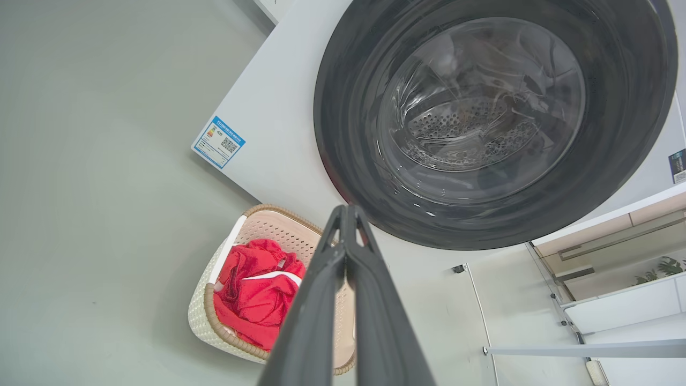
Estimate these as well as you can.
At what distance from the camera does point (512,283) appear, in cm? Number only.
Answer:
210
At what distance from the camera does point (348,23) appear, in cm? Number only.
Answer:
33
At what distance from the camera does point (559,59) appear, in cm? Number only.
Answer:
33
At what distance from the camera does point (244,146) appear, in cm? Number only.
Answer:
52
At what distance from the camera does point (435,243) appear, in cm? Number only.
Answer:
55
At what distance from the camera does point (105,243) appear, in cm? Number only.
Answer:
40
